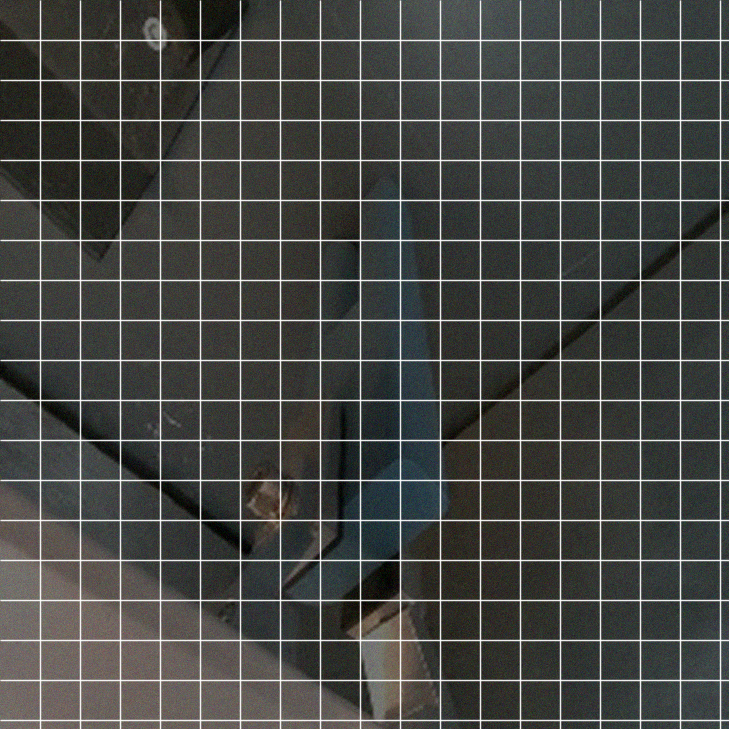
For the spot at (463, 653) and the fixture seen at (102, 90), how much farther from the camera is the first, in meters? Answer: around 0.083 m
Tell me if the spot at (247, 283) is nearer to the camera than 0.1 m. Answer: no
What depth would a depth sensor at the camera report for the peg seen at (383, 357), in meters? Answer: around 0.157 m
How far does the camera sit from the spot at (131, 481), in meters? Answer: around 0.317 m
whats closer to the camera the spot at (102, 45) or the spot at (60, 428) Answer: the spot at (102, 45)
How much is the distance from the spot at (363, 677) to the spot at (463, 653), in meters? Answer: around 0.081 m
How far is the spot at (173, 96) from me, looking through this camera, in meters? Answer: around 0.209 m
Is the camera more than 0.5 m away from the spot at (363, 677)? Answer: no
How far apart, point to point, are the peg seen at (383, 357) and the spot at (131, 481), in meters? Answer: around 0.239 m
